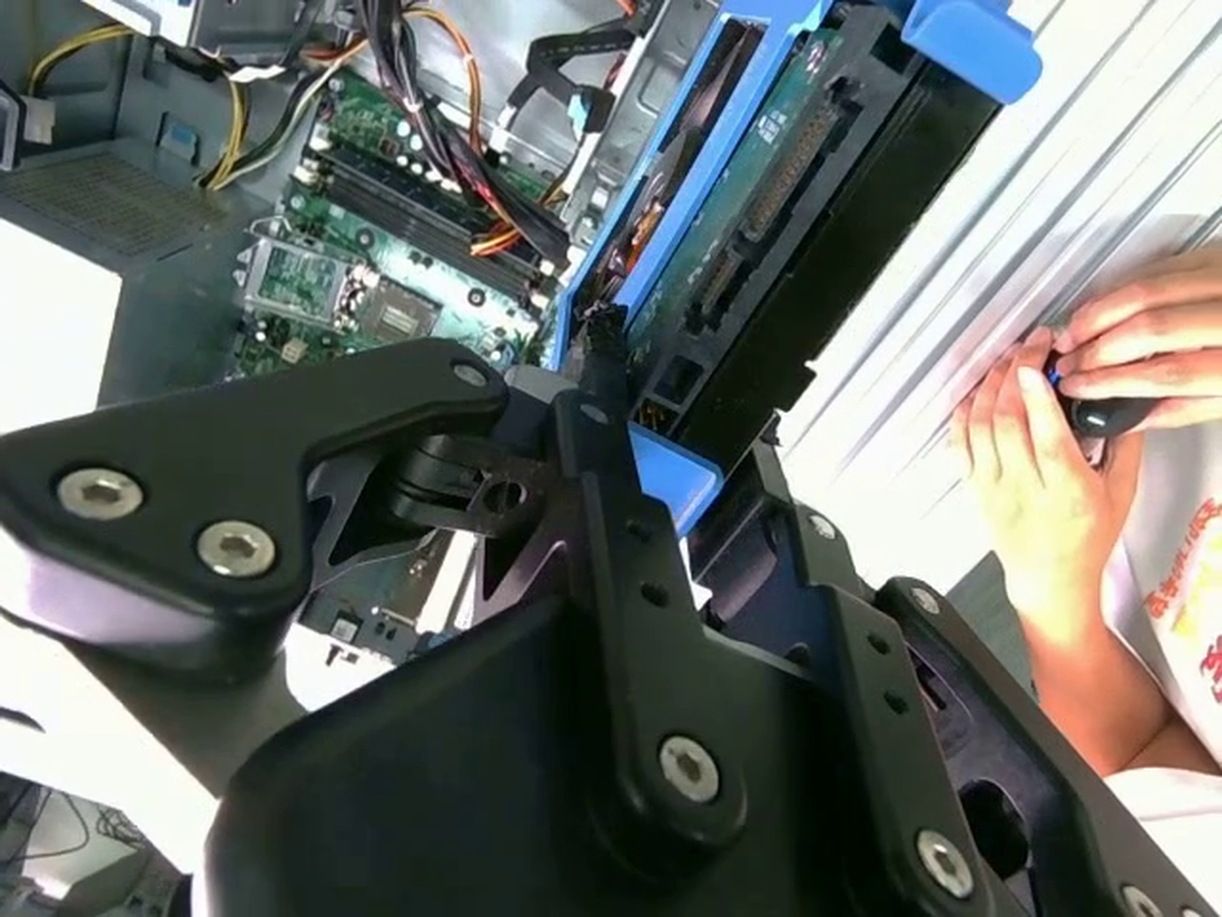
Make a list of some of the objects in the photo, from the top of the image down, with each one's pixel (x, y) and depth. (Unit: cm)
- black cable bundle: [392, 41], 33.9 cm
- green motherboard: [321, 281], 47.0 cm

